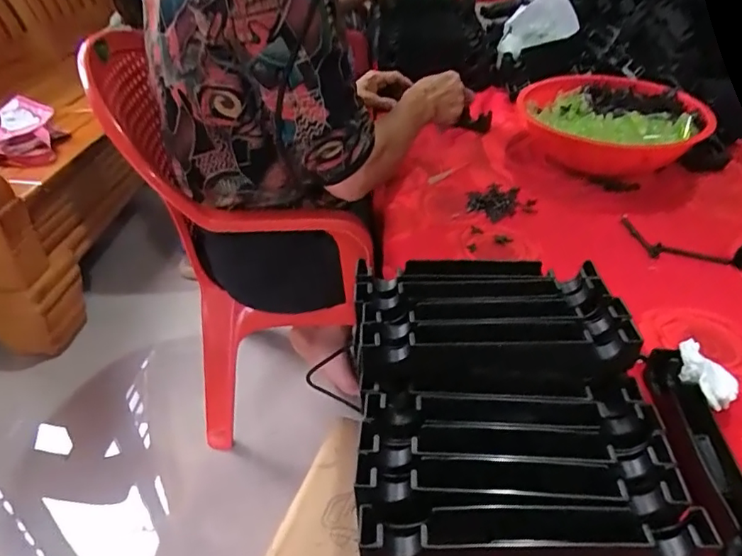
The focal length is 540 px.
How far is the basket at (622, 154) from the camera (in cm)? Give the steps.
Edges: (518, 117), (716, 118)
Actual size ≈ 31.2 cm
Apparent size = √((716 − 518)² + (118 − 117)²) = 198 px
Distance from the camera = focal length × actual size / apparent size = 540 × 31.2 / 198 = 85.1 cm
